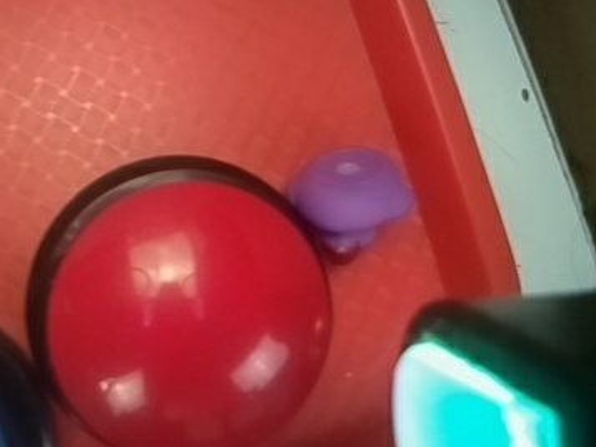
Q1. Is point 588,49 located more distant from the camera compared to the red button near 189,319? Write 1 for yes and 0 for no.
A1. 1

